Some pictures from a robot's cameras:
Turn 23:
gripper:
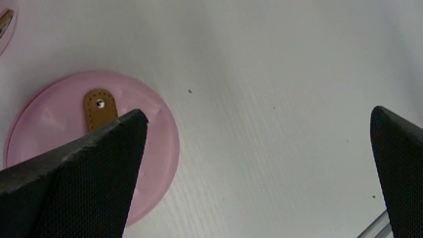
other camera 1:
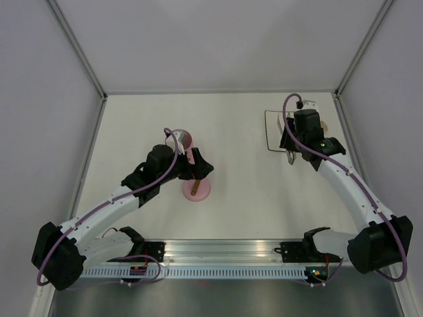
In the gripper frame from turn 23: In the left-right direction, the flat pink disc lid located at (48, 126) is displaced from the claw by 12.6 cm left.
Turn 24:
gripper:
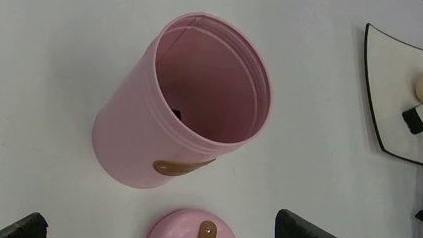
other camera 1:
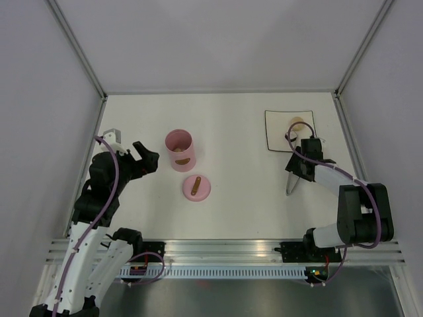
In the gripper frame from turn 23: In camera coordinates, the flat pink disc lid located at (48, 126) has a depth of 23.2 cm.
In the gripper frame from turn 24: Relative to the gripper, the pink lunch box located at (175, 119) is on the right.
